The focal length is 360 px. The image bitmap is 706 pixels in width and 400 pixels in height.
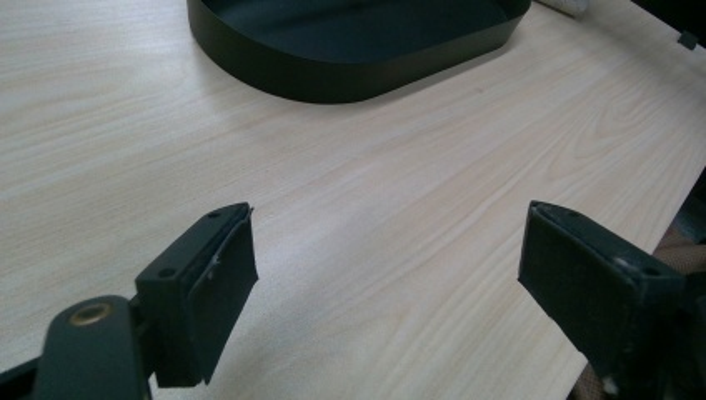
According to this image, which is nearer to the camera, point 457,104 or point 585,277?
point 585,277

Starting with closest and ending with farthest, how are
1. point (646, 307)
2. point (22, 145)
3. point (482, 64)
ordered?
point (646, 307) → point (22, 145) → point (482, 64)

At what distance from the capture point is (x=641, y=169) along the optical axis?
0.863ft

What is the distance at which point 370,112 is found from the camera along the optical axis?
0.721 feet

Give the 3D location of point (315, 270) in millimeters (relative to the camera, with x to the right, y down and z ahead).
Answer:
(-16, 30, 156)

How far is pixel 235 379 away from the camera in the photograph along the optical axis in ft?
0.415

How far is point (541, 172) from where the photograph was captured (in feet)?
0.759

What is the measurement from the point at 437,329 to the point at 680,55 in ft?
1.559

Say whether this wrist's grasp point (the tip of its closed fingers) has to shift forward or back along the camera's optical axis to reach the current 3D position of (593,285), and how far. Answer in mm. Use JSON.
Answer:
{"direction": "back", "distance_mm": 42}

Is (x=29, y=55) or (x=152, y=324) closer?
(x=152, y=324)

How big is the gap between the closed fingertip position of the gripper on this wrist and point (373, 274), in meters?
0.055

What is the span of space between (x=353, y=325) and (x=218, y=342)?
0.258 ft

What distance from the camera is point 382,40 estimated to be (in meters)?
0.264

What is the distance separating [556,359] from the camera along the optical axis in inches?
6.40

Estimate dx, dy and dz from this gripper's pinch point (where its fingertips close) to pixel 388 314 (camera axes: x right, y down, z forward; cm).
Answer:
(0.6, 4.1, 4.0)

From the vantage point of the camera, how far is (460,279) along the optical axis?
0.172 m

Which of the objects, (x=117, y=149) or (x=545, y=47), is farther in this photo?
(x=545, y=47)

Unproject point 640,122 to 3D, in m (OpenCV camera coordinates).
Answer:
(0.241, -0.065, 0.301)

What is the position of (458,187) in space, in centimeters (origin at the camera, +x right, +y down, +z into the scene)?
(6.0, -0.7, 20.5)

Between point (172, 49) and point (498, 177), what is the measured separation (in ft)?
0.671

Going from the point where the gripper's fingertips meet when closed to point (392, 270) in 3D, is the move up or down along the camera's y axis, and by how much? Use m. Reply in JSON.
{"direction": "down", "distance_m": 0.025}

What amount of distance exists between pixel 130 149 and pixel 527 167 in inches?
8.77

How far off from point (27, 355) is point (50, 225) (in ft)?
0.157

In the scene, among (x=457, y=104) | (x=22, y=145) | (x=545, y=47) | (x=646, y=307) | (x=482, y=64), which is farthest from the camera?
(x=545, y=47)

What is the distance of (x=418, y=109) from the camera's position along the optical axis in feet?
0.765

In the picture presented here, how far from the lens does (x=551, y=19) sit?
0.371 m

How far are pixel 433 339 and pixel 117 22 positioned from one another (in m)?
0.238
